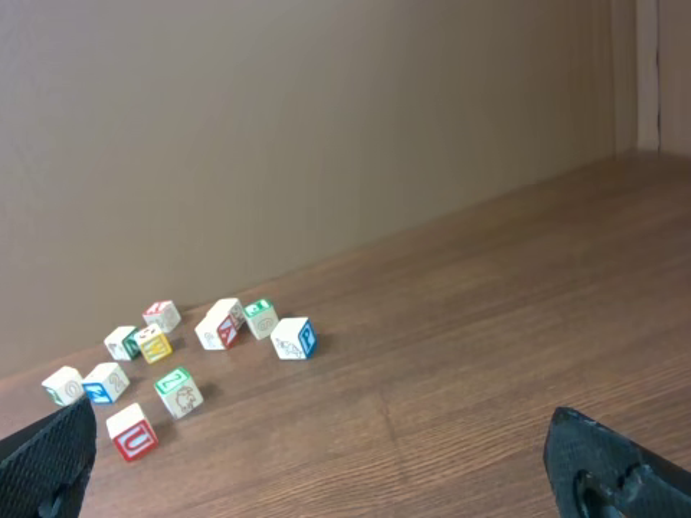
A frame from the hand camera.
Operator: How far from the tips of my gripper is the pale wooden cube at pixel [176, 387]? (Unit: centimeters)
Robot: 37.0 cm
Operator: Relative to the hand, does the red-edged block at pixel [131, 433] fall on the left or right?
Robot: left
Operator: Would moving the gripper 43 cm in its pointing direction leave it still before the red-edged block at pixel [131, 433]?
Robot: no
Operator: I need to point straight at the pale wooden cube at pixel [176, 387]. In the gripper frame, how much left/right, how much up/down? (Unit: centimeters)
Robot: left: 13.5 cm; down: 21.6 cm
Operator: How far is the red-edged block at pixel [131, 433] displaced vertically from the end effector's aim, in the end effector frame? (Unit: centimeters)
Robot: down: 23.0 cm
